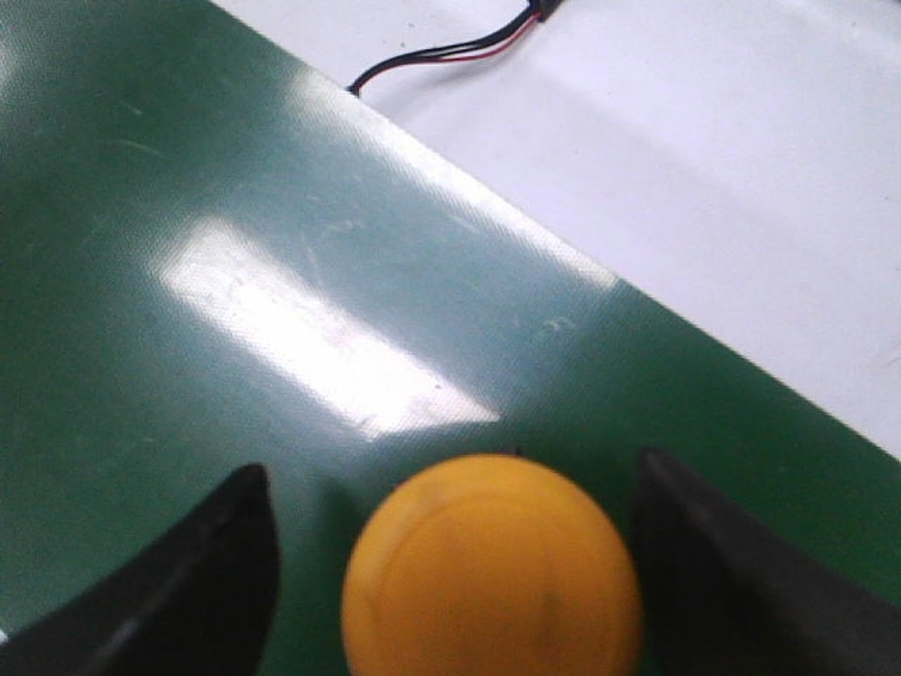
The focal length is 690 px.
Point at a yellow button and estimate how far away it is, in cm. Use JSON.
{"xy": [489, 569], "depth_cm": 10.4}
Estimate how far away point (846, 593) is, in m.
0.07
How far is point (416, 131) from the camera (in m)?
0.25
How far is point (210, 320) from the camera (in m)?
0.17
